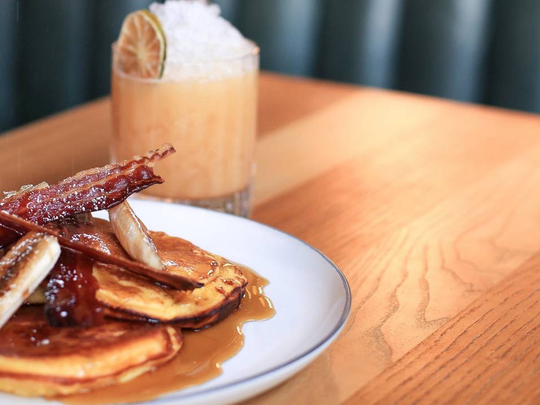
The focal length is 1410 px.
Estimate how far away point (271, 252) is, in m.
0.720
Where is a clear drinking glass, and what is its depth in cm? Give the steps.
Location: (193, 129)
Opposite edges: (113, 46), (250, 206)
Size in the image = sqrt((250 - 113)**2 + (206 - 46)**2) = 211 px
Physical size ~ 12.5 cm
Distance = focal length * physical size / size in the image = 1410 * 12.5 / 211 = 83.5 cm
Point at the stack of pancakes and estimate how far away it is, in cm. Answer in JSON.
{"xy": [62, 347], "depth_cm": 57.8}
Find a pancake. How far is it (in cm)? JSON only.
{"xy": [50, 354], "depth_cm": 57.2}
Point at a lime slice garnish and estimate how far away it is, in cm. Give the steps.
Location: (140, 45)
Opposite edges: (140, 10), (143, 78)
Size in the image = sqrt((143 - 140)**2 + (78 - 10)**2) = 68 px
Physical size ~ 3.9 cm
Distance = focal length * physical size / size in the image = 1410 * 3.9 / 68 = 80.9 cm
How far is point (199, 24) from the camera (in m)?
0.823
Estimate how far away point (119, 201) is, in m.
0.661
